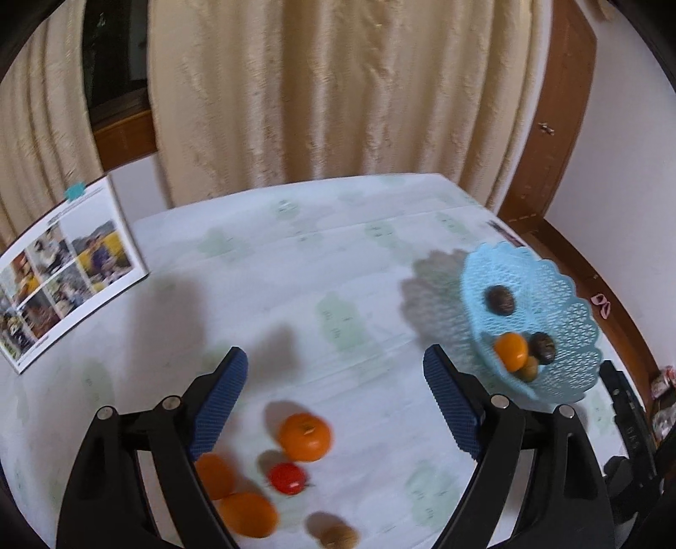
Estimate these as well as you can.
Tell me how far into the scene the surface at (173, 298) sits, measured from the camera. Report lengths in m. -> 0.25 m
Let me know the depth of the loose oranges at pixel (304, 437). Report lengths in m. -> 0.15 m
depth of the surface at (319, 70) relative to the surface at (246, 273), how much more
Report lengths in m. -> 0.10 m
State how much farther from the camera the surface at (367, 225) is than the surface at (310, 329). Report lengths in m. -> 0.12 m
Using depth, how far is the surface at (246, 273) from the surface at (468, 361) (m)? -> 0.26 m
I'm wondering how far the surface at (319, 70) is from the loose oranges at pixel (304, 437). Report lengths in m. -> 0.57 m
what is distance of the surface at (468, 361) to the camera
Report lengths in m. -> 0.23 m
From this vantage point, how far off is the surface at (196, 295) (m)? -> 0.26 m
